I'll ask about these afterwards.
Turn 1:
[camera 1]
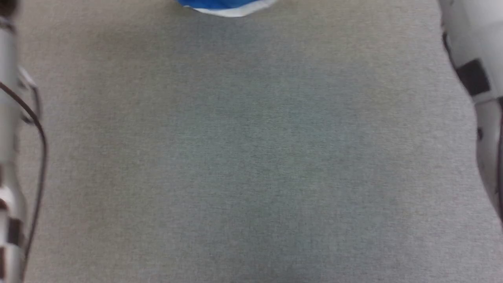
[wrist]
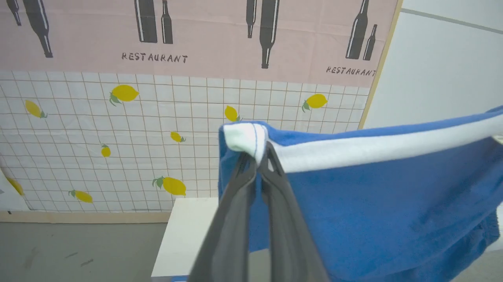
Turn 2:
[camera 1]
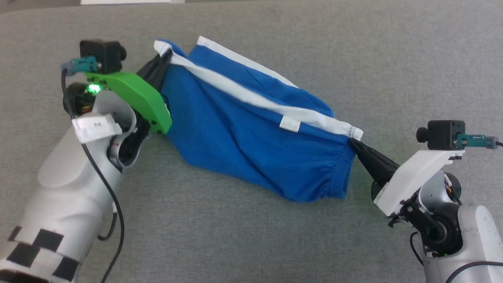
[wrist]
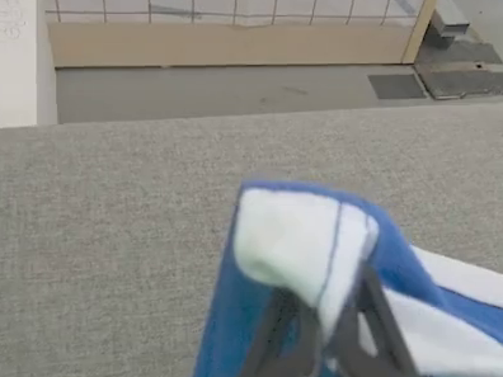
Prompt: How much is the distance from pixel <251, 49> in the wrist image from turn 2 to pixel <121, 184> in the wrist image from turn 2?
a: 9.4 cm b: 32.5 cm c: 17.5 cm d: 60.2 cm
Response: d

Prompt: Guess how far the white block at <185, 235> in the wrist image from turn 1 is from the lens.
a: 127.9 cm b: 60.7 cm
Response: b

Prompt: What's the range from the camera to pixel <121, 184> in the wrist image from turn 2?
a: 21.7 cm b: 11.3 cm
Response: a

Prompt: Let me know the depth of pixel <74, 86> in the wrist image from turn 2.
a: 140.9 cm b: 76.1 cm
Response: b

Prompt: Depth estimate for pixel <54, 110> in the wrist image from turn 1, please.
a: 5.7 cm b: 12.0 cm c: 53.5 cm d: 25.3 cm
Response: c

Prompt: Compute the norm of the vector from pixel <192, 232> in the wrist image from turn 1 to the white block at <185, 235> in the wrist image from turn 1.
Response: 2.3 cm.

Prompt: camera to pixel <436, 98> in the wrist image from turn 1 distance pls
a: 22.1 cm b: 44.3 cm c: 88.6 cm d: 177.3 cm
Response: c

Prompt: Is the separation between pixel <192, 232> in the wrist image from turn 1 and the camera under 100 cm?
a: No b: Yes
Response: b

